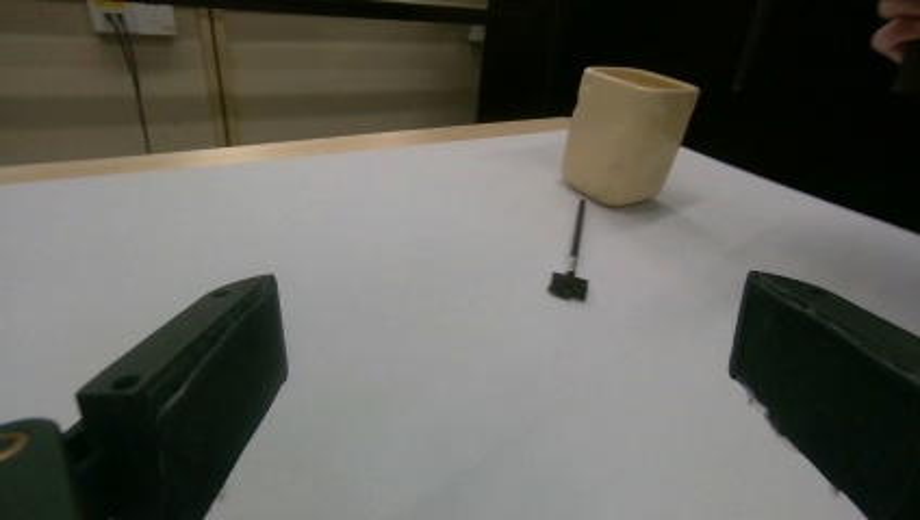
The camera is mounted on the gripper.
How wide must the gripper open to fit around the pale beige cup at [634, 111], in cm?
Looks like 9.7 cm.

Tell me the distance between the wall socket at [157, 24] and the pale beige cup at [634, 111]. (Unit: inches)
Somewhere around 50.7 in.

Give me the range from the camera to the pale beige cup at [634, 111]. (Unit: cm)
Roughly 38.7 cm from the viewpoint.

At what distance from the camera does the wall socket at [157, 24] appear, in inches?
The wall socket at [157, 24] sits about 46.1 in away.

